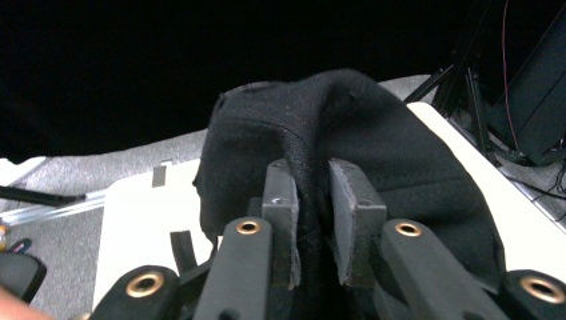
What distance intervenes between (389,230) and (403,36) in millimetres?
1322

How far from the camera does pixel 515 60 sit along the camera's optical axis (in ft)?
3.739

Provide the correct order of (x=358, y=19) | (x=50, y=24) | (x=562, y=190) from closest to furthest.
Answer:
(x=50, y=24), (x=358, y=19), (x=562, y=190)

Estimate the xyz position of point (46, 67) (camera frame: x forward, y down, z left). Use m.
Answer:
(0.906, -0.295, 0.743)

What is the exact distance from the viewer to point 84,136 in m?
1.137

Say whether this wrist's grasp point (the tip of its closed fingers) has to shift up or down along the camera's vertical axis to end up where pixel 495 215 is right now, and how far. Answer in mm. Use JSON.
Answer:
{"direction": "down", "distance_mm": 69}

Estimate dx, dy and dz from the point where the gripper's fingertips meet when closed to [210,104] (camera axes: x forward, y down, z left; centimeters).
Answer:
(105.8, -23.6, 29.8)

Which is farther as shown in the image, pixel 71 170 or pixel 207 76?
pixel 71 170

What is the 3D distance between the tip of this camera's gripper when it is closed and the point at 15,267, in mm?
432

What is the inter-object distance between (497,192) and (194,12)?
91.7 cm

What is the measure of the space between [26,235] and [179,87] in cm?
89.0

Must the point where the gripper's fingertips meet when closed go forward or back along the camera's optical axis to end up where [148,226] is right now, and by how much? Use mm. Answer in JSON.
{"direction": "forward", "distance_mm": 314}

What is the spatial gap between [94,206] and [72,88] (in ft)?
1.726

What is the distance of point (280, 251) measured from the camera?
3.06 inches

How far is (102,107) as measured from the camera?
105.5 cm

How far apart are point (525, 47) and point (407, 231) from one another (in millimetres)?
1432

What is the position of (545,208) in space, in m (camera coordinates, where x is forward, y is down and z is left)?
(1.135, 0.189, -1.040)

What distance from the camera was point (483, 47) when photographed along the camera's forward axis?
118.6 centimetres

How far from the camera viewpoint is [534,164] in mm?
1225

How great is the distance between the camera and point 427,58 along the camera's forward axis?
130.2 centimetres

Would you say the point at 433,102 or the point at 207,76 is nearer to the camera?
the point at 207,76

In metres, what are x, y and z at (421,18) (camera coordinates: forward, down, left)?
(1.137, -0.566, -0.551)

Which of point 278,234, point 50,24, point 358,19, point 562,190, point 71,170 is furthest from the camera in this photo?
point 71,170

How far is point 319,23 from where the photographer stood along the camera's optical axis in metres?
1.042

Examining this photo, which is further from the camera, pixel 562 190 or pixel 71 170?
pixel 71 170

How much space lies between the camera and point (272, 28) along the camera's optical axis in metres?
1.008

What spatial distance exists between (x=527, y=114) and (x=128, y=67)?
1.536 m
